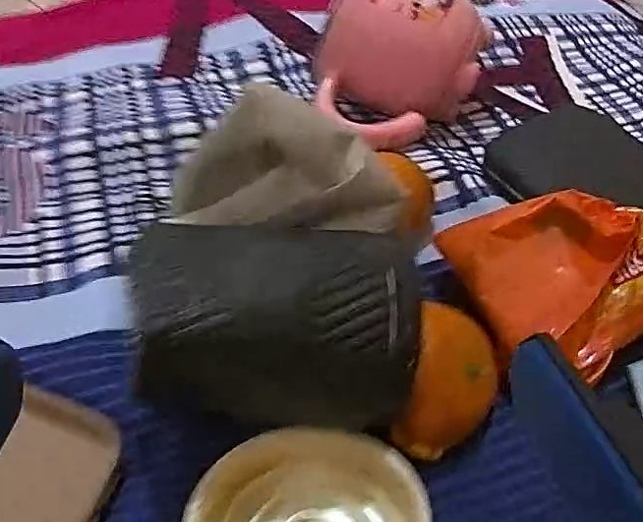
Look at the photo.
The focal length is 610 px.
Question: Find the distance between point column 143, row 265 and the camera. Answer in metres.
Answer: 0.138 metres

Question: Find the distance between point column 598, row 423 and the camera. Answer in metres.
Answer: 0.086 metres

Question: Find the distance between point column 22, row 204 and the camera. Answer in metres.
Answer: 0.238 metres

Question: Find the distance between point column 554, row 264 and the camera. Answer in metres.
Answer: 0.191 metres

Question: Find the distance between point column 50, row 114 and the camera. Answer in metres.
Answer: 0.282 metres

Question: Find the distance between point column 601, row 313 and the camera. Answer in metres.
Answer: 0.184 metres

